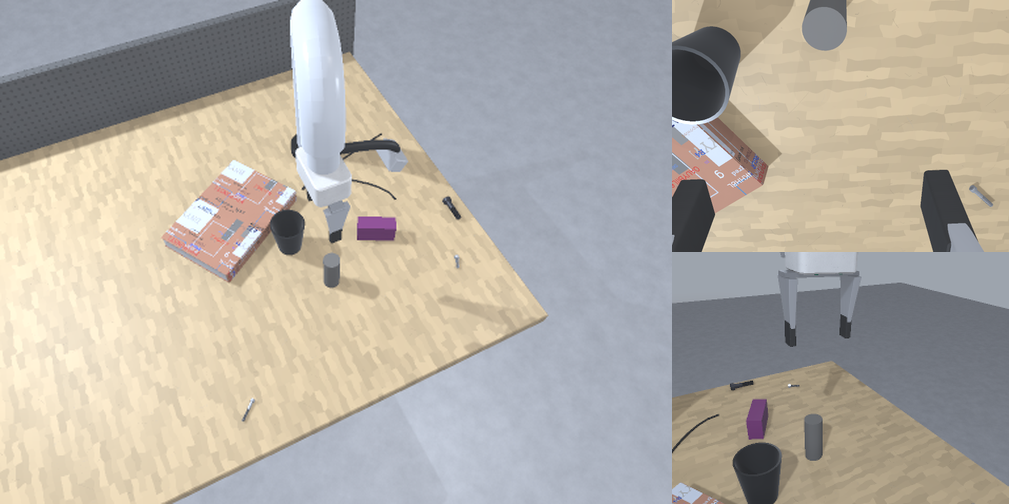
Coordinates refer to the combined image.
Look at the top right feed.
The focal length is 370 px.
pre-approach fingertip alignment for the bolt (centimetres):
right 17.6 / down 21.0
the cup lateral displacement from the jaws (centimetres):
left 12.2
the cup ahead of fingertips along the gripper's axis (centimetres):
20.5
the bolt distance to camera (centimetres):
42.8
